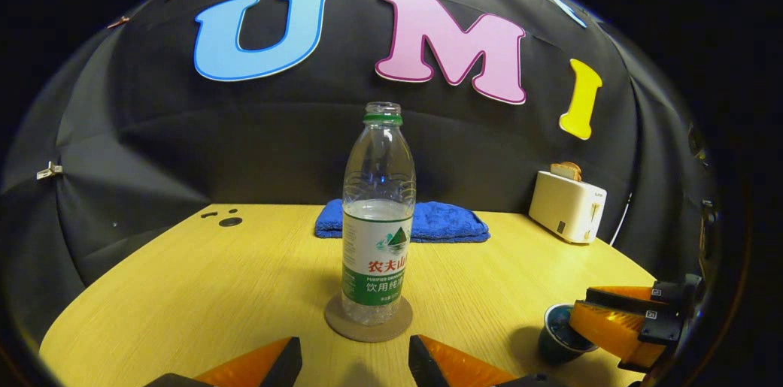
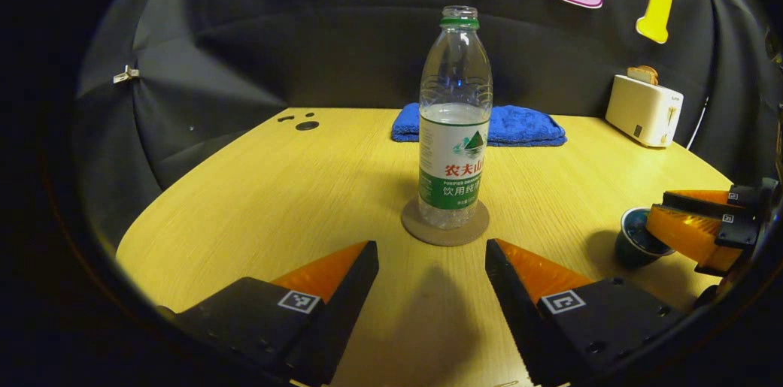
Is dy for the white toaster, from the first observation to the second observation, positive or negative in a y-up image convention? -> positive
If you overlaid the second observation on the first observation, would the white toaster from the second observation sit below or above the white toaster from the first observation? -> above
